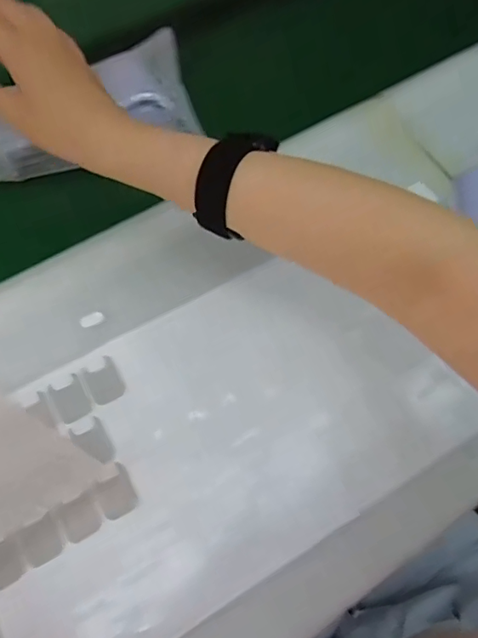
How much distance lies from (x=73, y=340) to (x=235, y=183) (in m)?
0.175

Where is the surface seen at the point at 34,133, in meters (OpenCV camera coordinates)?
(-0.126, -0.114, 0.313)

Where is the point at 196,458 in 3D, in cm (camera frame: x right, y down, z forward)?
(-2.9, 9.8, 35.3)

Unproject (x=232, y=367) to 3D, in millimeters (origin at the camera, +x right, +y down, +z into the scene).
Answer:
(-5, 36, 375)

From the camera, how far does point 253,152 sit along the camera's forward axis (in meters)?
0.304

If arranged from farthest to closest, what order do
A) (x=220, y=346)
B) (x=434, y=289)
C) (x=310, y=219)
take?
(x=220, y=346) → (x=310, y=219) → (x=434, y=289)

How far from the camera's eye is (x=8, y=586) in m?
0.313

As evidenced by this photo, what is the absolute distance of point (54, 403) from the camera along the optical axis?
0.362 meters

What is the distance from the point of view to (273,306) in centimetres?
38.6

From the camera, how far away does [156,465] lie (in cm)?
34.9

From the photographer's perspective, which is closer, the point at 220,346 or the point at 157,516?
the point at 157,516

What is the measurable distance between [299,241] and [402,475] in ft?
0.578

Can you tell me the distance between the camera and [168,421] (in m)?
0.360

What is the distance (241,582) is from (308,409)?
12.3cm

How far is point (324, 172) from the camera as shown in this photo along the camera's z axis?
288 millimetres

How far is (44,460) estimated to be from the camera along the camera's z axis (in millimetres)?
345

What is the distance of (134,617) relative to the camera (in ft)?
1.028

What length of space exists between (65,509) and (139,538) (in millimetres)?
52

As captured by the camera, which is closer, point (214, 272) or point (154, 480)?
point (154, 480)

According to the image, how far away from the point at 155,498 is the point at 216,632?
88mm

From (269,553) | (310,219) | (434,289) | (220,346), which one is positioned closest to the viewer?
(434,289)
